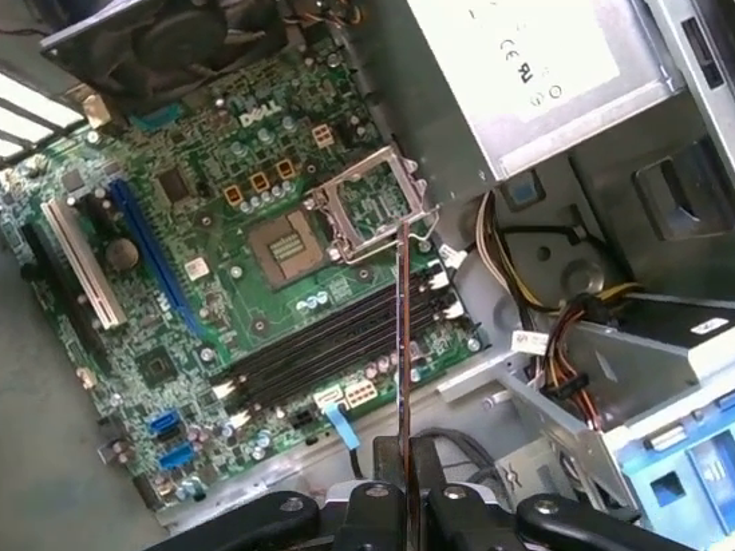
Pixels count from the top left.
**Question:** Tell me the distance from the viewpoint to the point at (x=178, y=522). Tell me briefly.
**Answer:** About 351 mm from the camera.

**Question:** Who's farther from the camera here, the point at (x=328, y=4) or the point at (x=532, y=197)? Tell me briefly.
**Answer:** Looks like the point at (x=532, y=197).

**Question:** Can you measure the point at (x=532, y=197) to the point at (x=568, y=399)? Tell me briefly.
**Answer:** My estimate is 134 mm.

